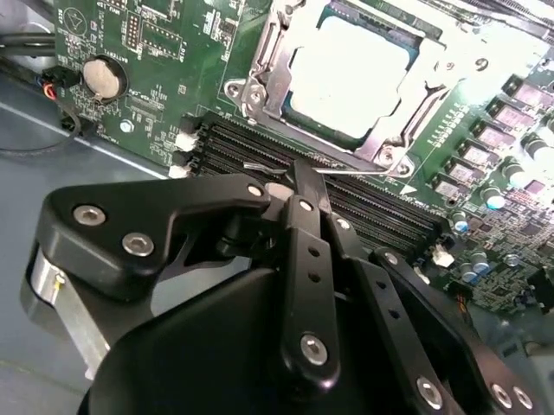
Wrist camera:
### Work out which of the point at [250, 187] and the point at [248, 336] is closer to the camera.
The point at [248, 336]

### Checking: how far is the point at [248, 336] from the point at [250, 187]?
5.6 cm

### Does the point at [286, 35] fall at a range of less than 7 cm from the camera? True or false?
False

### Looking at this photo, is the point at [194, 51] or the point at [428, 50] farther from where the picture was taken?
The point at [194, 51]

